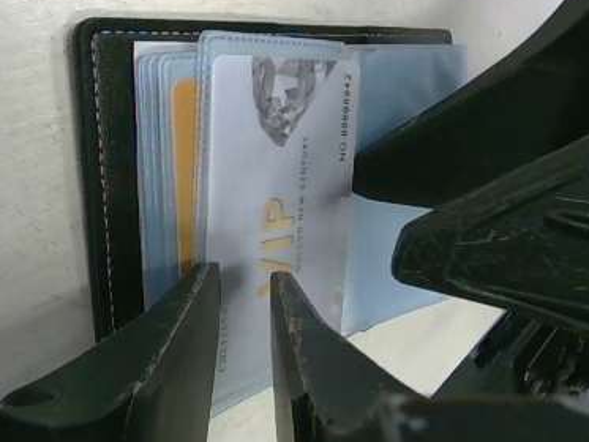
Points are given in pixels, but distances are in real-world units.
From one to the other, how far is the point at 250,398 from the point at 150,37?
0.109 meters

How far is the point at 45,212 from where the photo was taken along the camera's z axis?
0.128m

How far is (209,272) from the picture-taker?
13.9 cm

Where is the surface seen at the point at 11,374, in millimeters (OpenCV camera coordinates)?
(-59, 32, 127)

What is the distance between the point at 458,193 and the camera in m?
0.202

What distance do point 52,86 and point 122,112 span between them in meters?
0.015

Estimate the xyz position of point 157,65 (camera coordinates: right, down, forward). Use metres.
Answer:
(-0.030, -0.034, 0.134)

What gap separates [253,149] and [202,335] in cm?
5.3

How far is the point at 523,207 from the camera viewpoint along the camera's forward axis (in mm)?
138

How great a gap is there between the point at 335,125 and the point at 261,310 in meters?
0.055

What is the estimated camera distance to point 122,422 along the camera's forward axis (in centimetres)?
6.3

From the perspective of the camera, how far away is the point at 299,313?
0.364ft

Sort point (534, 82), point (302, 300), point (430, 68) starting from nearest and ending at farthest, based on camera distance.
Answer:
point (302, 300), point (534, 82), point (430, 68)

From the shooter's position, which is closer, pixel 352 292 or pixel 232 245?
pixel 232 245

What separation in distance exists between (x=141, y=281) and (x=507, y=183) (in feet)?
0.281

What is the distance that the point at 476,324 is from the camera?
0.315m

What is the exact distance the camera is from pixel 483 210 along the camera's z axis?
0.138 meters

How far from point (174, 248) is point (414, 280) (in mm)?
56

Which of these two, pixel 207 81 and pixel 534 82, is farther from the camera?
pixel 534 82

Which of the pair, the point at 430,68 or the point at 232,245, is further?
the point at 430,68

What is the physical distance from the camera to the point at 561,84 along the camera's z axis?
19.2cm

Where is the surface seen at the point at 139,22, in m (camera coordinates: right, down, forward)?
(-0.035, -0.044, 0.137)

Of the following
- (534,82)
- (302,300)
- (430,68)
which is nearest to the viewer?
(302,300)
